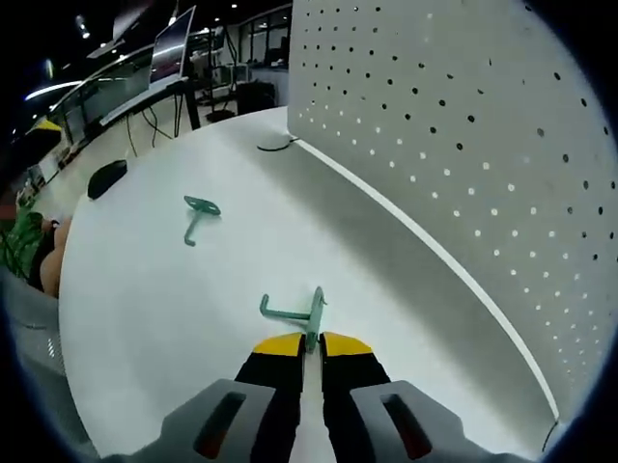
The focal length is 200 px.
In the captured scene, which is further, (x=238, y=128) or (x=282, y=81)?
(x=282, y=81)

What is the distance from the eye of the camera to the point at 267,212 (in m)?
0.193

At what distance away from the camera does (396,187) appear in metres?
0.187

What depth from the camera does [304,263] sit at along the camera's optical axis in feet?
0.526

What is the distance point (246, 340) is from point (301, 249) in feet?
0.280

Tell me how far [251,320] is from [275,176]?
0.546 feet

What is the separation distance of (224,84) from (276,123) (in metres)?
4.725

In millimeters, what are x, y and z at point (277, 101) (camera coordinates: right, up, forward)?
(-396, 1587, 1960)

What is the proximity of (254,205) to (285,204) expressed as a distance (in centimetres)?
3.1

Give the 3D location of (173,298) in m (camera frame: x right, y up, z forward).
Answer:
(-0.109, -0.048, 0.129)

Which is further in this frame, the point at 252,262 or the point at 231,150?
the point at 231,150

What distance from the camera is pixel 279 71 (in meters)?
1.655

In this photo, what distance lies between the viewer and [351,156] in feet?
0.711

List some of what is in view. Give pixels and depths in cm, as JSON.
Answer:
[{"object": "pegboard", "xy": [463, 125], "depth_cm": 10.1}, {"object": "green hook", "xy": [295, 313], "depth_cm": 13.0}]

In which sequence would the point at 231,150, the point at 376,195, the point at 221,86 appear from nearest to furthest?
1. the point at 376,195
2. the point at 231,150
3. the point at 221,86

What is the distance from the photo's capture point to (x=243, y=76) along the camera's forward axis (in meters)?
3.253

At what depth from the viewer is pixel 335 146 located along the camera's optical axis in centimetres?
22.9

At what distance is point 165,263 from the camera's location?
0.481 feet
